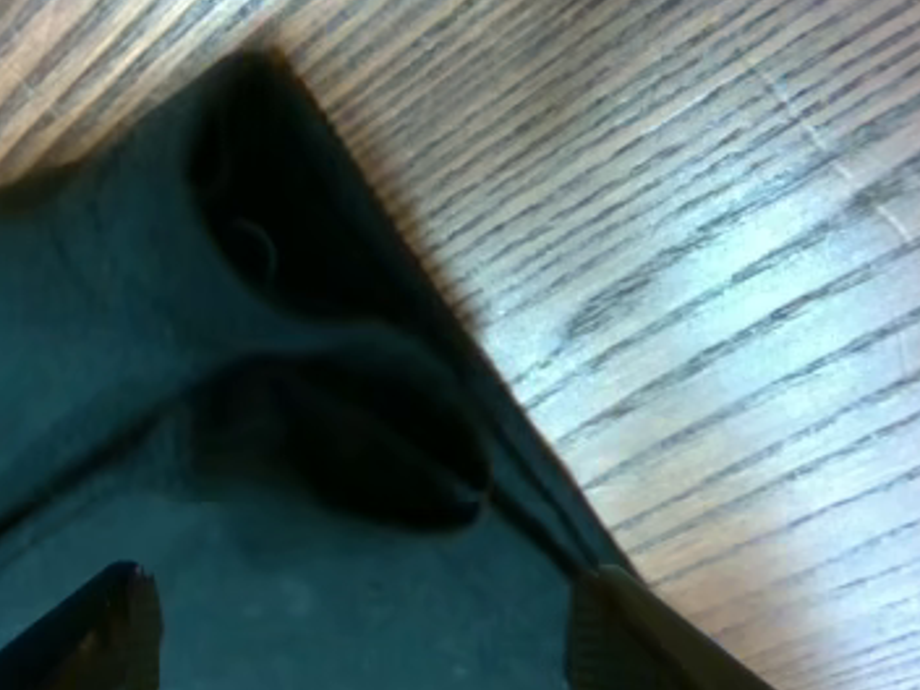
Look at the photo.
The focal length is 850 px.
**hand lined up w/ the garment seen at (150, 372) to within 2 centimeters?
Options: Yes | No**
No

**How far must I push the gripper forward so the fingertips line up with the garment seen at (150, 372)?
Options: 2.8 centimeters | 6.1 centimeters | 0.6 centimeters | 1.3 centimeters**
6.1 centimeters

